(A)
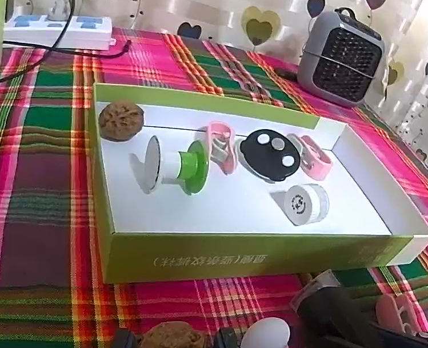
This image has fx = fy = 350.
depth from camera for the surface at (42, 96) About 274mm.
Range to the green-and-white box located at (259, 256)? About 175mm.
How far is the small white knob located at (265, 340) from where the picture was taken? About 136mm.
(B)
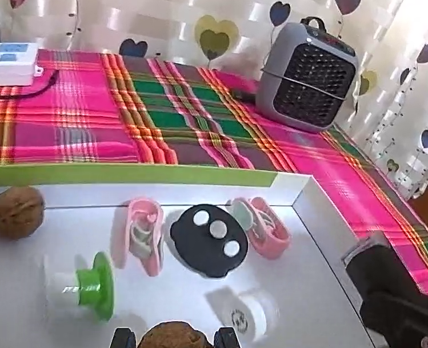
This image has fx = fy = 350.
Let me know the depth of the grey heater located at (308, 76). About 412mm.
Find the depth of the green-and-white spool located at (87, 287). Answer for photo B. About 143mm.
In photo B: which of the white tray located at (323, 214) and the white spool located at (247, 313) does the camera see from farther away The white tray.
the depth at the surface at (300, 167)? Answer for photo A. About 301mm.
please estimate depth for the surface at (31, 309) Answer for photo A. About 131mm.
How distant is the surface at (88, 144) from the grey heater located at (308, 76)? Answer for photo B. About 275mm.
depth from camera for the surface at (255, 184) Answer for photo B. About 262mm.
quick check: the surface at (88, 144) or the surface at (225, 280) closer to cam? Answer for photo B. The surface at (225, 280).
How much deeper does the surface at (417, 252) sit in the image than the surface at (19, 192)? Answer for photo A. About 59mm.
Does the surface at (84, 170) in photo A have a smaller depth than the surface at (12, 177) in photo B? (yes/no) No.
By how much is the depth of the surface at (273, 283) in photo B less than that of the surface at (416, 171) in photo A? 215mm.
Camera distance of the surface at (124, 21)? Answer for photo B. About 464mm.
